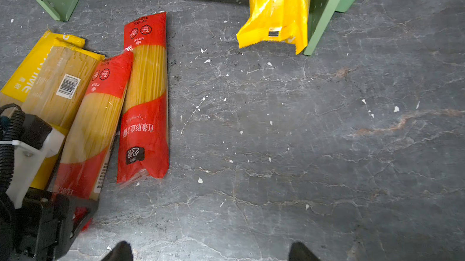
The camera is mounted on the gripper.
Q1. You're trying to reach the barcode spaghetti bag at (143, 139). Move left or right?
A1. left

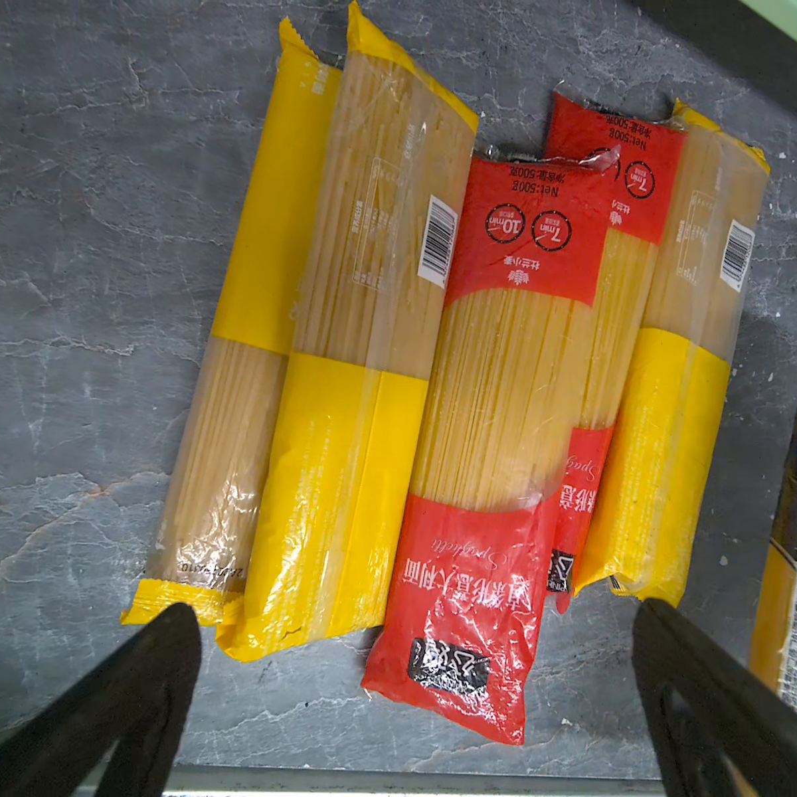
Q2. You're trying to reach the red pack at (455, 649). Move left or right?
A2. right

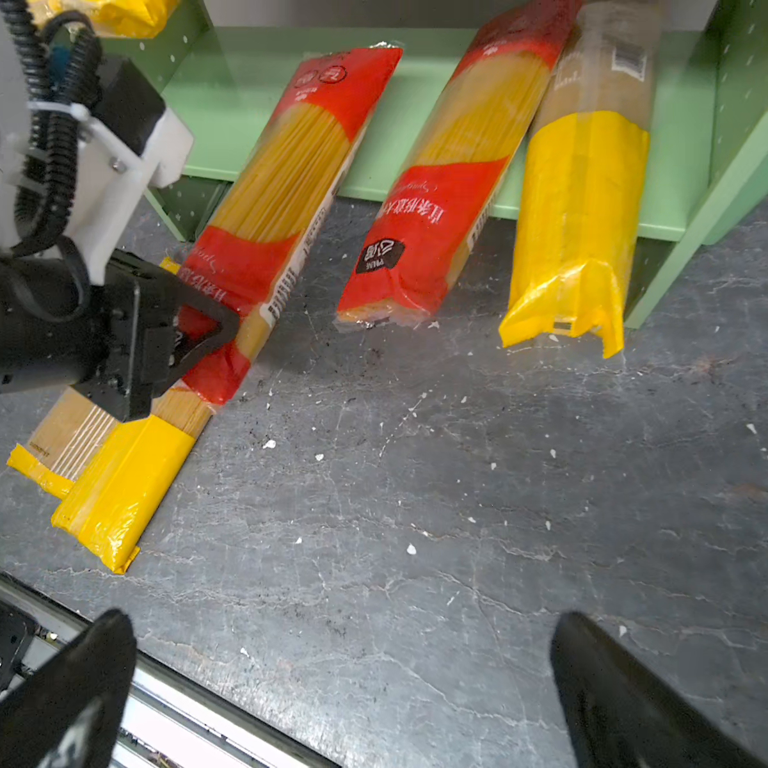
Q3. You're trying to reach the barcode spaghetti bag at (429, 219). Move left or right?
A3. right

